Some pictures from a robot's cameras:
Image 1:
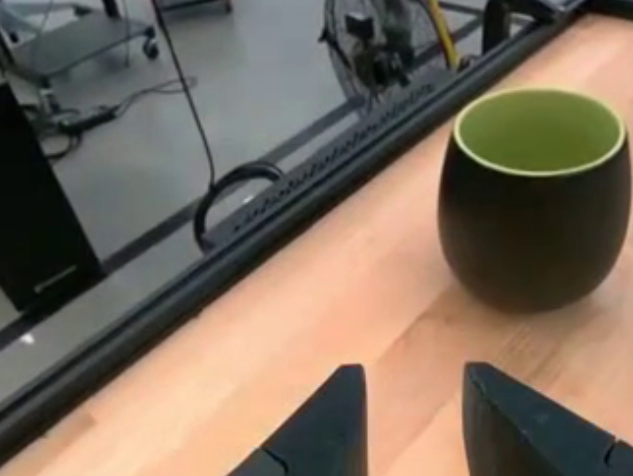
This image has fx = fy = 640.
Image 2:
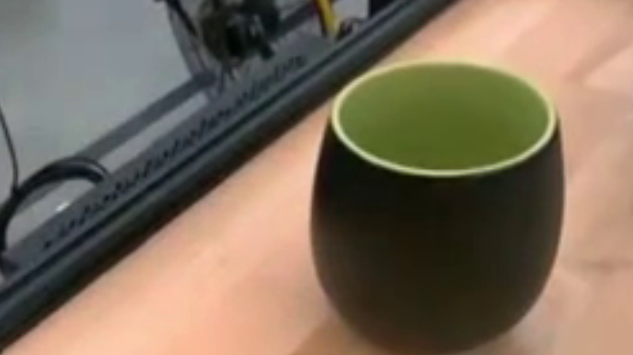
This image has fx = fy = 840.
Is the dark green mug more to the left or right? right
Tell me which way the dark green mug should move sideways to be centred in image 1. left
